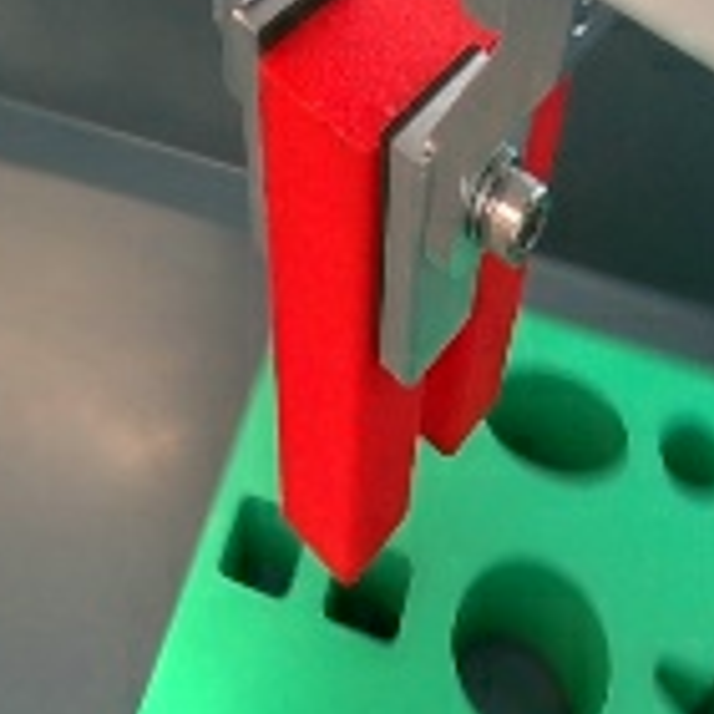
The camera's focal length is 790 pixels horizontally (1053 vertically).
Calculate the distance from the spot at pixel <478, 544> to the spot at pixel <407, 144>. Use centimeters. about 18.4 cm
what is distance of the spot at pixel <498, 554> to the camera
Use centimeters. about 27.8 cm
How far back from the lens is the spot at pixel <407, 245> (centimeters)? about 12.2 cm
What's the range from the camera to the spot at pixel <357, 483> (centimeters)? about 16.5 cm
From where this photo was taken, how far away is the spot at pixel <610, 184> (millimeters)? about 385 mm
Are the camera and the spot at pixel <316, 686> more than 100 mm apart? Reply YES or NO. YES
